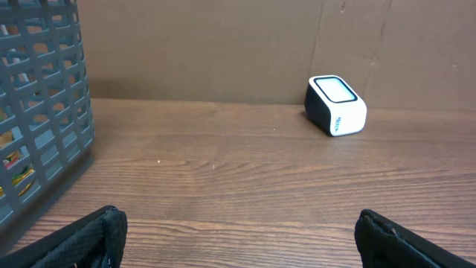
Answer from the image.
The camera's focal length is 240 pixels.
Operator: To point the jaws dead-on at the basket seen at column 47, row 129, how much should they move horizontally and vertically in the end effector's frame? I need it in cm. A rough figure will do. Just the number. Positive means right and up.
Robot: [-22, -4]
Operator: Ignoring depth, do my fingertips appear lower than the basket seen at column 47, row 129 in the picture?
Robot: yes
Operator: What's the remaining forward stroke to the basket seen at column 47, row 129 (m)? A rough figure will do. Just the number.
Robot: 0.17
